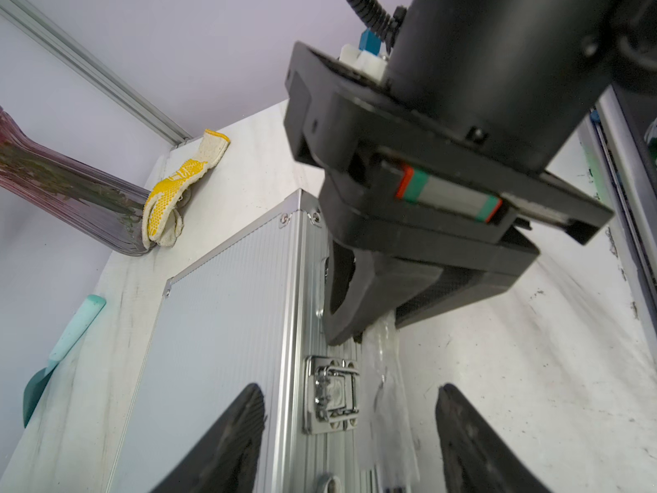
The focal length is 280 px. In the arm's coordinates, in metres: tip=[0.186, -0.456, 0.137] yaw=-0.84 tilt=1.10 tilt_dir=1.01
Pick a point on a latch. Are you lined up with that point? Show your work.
Latch: pixel (332, 394)
Spot straight below the gripper: (443, 412)
Offset right in the picture ≈ -0.022 m
Offset up in the picture ≈ 0.004 m
Picture right, in the arm's axes = (cos(yaw), sin(yaw)) = (cos(-0.84), sin(-0.84)) = (0.667, -0.745)
Picture up, in the arm's axes = (-sin(yaw), cos(yaw)) = (0.745, 0.667)
Move = offset right × picture right + offset up × picture up = -0.022 × (0.667, -0.745) + 0.004 × (0.745, 0.667) = (-0.012, 0.019) m
Target = tip + move = (0.186, -0.456) + (-0.012, 0.019) = (0.174, -0.437) m
Distance to move = √((-0.012)² + 0.019²) = 0.022 m
Lined up (within 0.02 m)? 0.022 ≥ 0.02, so no
